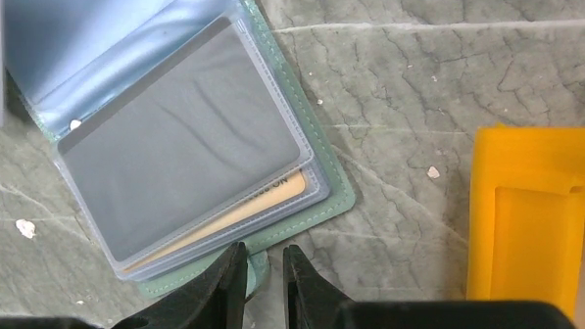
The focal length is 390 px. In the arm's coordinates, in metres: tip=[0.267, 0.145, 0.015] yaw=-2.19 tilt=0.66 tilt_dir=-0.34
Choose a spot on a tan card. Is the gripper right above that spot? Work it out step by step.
Tan card: pixel (292, 186)
Going straight down, the gripper lands at: (272, 244)
Gap right in the picture ≈ 0.010 m
Gap up in the picture ≈ 0.027 m
Picture right, in the arm's axes = (cos(yaw), sin(yaw)) = (cos(-2.19), sin(-2.19)) = (-0.580, -0.814)
Picture up, in the arm's axes = (-sin(yaw), cos(yaw)) = (0.814, -0.580)
Move = gap right · picture right + gap up · picture up = 0.010 · (-0.580, -0.814) + 0.027 · (0.814, -0.580) = (0.016, -0.024) m
Goal = tip + move = (0.267, 0.145) + (0.016, -0.024) = (0.283, 0.121) m
Length of the move = √(0.016² + (-0.024)²) = 0.029 m
Lined up (within 0.02 m)? 0.029 ≥ 0.02, so no
